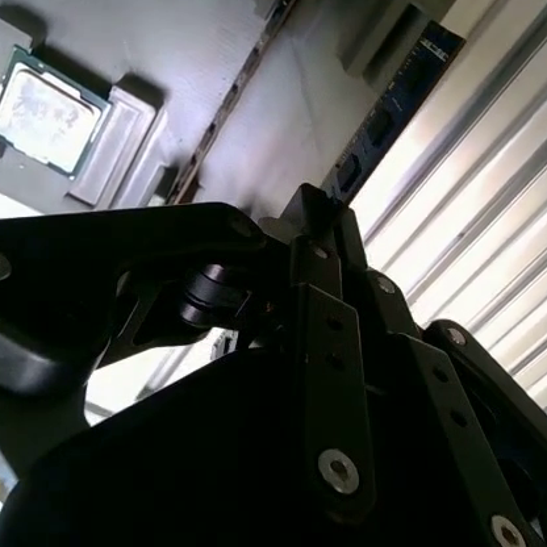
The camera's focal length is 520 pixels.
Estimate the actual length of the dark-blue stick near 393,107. approximately 0.052 metres
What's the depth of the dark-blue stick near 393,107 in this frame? approximately 0.132 metres
